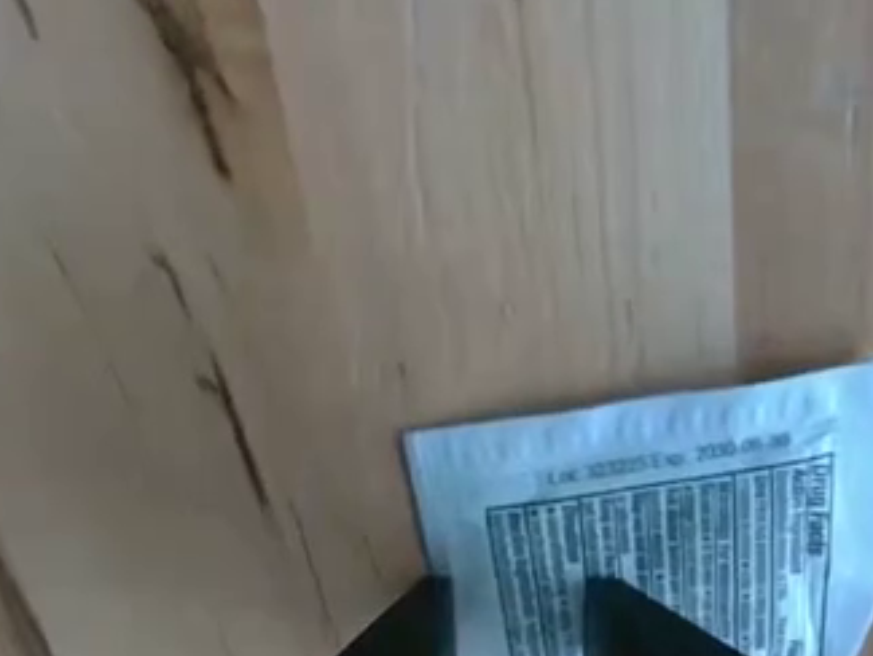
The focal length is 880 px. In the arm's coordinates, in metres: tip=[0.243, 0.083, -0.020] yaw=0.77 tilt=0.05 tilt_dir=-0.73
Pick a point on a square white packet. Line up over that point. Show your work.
Square white packet: at (688, 557)
Where the gripper would land: (532, 596)
Gap right in the image: about 0.020 m
Gap up in the image: about 0.005 m
Image right, in the arm's axes = (cos(yaw), sin(yaw)) = (cos(0.77), sin(0.77)) = (0.718, 0.696)
Image up, in the arm's axes = (-sin(yaw), cos(yaw)) = (-0.696, 0.718)
Move = gap right * image right + gap up * image up = 0.020 * (0.718, 0.696) + 0.005 * (-0.696, 0.718) = (0.011, 0.018) m
New position = tip + move = (0.243, 0.083) + (0.011, 0.018) = (0.254, 0.101) m
Length of the move = sqrt(0.011^2 + 0.018^2) = 0.021 m
Already lined up (within 0.02 m)? 0.021 >= 0.02, so no
